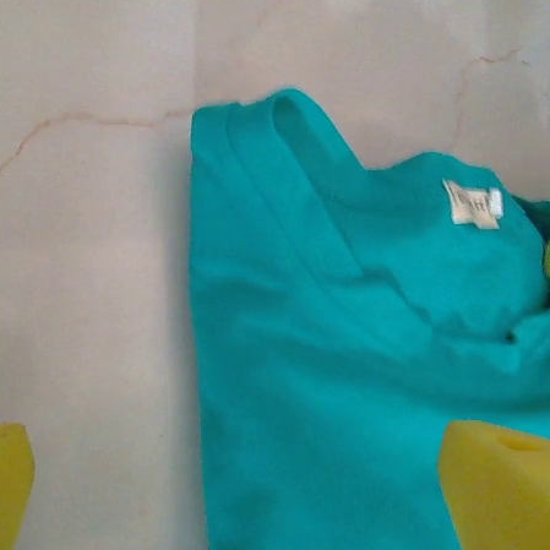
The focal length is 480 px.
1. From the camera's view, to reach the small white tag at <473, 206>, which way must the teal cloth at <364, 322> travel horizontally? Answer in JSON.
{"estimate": "right"}
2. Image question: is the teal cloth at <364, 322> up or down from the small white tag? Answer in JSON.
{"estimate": "down"}
